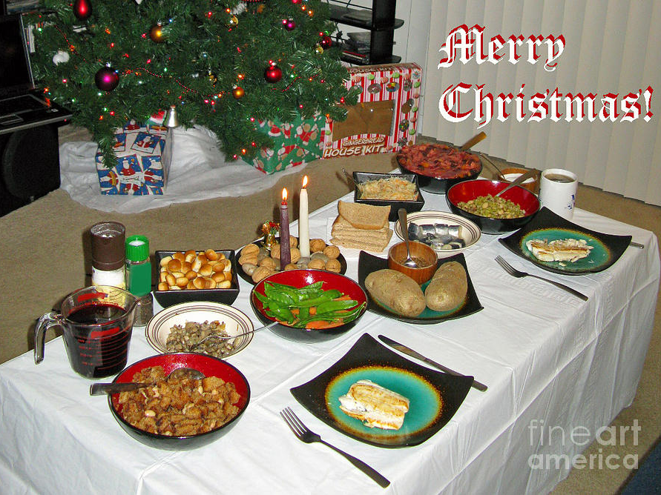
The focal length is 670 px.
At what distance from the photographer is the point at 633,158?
344cm

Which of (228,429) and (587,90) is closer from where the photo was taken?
(228,429)

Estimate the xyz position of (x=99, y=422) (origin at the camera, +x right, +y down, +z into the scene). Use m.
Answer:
(-0.37, 0.28, 1.08)

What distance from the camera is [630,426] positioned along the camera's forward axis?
6.73 ft

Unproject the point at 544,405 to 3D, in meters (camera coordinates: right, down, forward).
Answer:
(0.46, 0.34, 1.45)

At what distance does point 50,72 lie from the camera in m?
2.82

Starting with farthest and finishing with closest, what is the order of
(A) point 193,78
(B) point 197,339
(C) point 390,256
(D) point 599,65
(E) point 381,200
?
(D) point 599,65, (A) point 193,78, (E) point 381,200, (C) point 390,256, (B) point 197,339

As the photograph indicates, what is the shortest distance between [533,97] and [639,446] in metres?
2.23

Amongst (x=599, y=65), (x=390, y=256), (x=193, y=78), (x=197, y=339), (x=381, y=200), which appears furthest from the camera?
(x=599, y=65)

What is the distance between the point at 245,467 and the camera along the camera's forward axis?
1014mm

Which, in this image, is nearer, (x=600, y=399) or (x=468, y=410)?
(x=468, y=410)

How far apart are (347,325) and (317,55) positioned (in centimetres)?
179

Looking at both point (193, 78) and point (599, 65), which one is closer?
point (193, 78)

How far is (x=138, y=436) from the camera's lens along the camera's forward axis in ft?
3.28

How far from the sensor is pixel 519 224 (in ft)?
5.78

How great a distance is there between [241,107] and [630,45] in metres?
1.96

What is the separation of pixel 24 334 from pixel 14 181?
3.60 feet

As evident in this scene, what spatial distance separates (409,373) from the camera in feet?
4.02

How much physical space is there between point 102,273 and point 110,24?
1.59 metres

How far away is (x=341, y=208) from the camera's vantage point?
1717 mm

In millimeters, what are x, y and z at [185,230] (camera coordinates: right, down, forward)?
(-664, -80, 3047)

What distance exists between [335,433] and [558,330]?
0.59m

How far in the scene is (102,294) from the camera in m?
1.17
